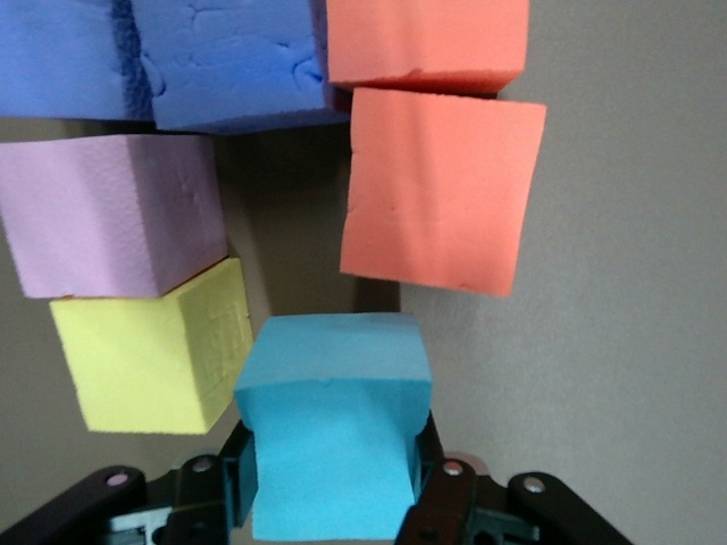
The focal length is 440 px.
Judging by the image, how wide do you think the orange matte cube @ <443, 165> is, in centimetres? Around 5.6 centimeters across.
